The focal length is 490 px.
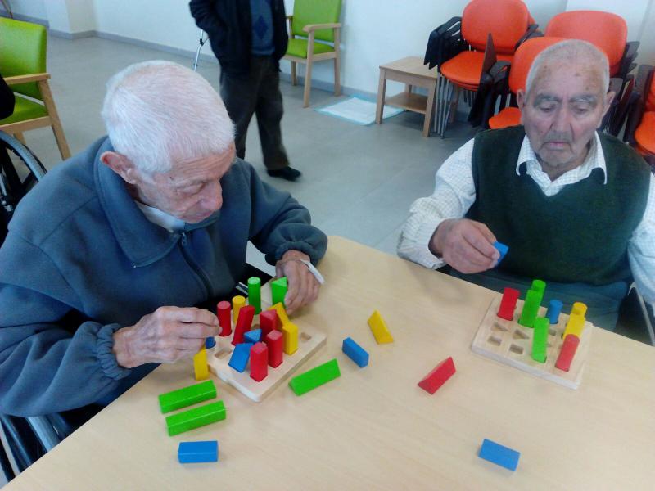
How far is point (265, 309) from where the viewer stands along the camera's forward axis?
1053mm

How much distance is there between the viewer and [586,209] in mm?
1348

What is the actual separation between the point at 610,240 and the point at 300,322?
896mm

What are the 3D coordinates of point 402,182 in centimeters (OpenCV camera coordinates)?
(52, -44, 345)

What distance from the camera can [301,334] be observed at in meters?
1.00

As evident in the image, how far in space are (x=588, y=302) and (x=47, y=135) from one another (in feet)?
13.2

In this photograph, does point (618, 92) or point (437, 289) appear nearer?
point (437, 289)

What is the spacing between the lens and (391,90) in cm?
492

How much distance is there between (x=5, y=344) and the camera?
84 centimetres

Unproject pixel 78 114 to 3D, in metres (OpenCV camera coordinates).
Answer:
(-2.21, -1.17, 4.38)

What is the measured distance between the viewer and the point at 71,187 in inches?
37.5

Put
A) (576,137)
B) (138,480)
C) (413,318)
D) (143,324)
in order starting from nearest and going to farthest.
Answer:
1. (138,480)
2. (143,324)
3. (413,318)
4. (576,137)

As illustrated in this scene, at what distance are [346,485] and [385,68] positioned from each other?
13.0ft

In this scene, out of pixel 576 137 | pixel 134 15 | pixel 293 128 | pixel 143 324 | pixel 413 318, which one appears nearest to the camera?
pixel 143 324

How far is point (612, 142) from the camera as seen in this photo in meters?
1.37

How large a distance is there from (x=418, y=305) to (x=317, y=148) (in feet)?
9.73

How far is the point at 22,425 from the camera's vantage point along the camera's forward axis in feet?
3.05

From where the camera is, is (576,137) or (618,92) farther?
(618,92)

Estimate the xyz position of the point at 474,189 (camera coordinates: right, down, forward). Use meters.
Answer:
(0.43, -0.17, 1.46)

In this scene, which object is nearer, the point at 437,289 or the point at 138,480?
the point at 138,480

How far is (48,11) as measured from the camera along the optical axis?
683 cm

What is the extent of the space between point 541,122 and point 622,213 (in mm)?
324

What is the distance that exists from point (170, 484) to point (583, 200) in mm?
1213
